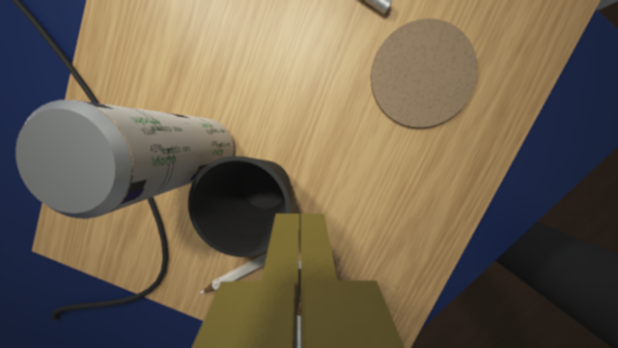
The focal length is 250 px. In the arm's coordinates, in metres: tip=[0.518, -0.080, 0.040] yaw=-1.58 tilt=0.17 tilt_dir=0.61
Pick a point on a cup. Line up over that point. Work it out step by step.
Cup: pixel (238, 204)
Spot straight below the gripper: (312, 179)
Error right in the image ≈ -0.064 m
Error up in the image ≈ -0.021 m
Image right, in the arm's axes = (cos(yaw), sin(yaw)) = (cos(-1.58), sin(-1.58)) = (-0.009, -1.000)
Image up, in the arm's axes = (-sin(yaw), cos(yaw)) = (1.000, -0.009)
Move = error right × image right + error up × image up = -0.064 × (-0.009, -1.000) + (-0.021) × (1.000, -0.009) = (-0.020, 0.064) m
Target = tip + move = (0.518, -0.080) + (-0.020, 0.064) = (0.498, -0.016) m
Length of the move = √((-0.020)² + 0.064²) = 0.067 m
Lined up already (within 0.02 m)? 0.067 ≥ 0.02, so no
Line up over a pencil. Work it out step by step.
Pencil: pixel (238, 273)
Spot straight below the gripper: (312, 179)
Error right in the image ≈ -0.070 m
Error up in the image ≈ -0.094 m
Image right, in the arm's axes = (cos(yaw), sin(yaw)) = (cos(-1.58), sin(-1.58)) = (-0.009, -1.000)
Image up, in the arm's axes = (-sin(yaw), cos(yaw)) = (1.000, -0.009)
Move = error right × image right + error up × image up = -0.070 × (-0.009, -1.000) + (-0.094) × (1.000, -0.009) = (-0.093, 0.071) m
Target = tip + move = (0.518, -0.080) + (-0.093, 0.071) = (0.425, -0.009) m
Length of the move = √((-0.093)² + 0.071²) = 0.117 m
Lined up already (within 0.02 m)? 0.117 ≥ 0.02, so no
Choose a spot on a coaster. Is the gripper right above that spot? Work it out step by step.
Coaster: pixel (424, 72)
Spot straight below the gripper: (312, 179)
Error right in the image ≈ 0.094 m
Error up in the image ≈ 0.095 m
Image right, in the arm's axes = (cos(yaw), sin(yaw)) = (cos(-1.58), sin(-1.58)) = (-0.009, -1.000)
Image up, in the arm's axes = (-sin(yaw), cos(yaw)) = (1.000, -0.009)
Move = error right × image right + error up × image up = 0.094 × (-0.009, -1.000) + 0.095 × (1.000, -0.009) = (0.094, -0.095) m
Target = tip + move = (0.518, -0.080) + (0.094, -0.095) = (0.612, -0.175) m
Length of the move = √(0.094² + (-0.095)²) = 0.134 m
Lined up (within 0.02 m)? 0.134 ≥ 0.02, so no
